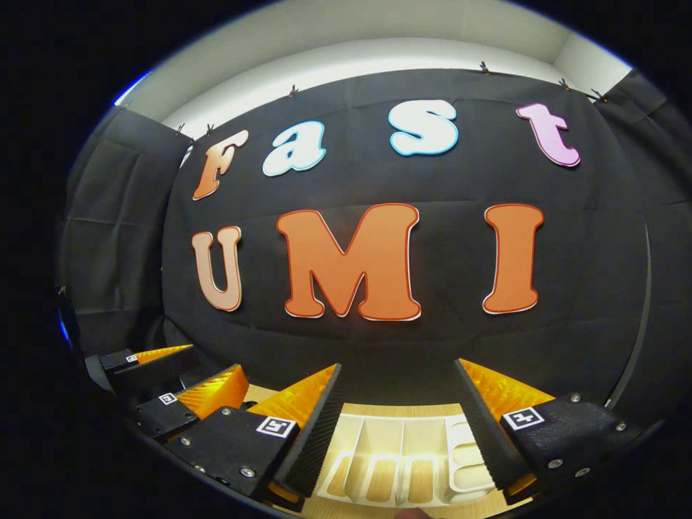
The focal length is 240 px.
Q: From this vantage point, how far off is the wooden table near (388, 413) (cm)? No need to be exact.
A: The wooden table near (388, 413) sits about 56 cm away.
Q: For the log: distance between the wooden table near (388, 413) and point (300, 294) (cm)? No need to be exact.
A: roughly 49 cm
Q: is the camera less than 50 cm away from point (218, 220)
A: no
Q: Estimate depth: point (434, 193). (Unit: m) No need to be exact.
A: Depth: 0.49 m.
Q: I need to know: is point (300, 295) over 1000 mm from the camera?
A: no
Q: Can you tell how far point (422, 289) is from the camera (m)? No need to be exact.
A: That's 0.52 m.
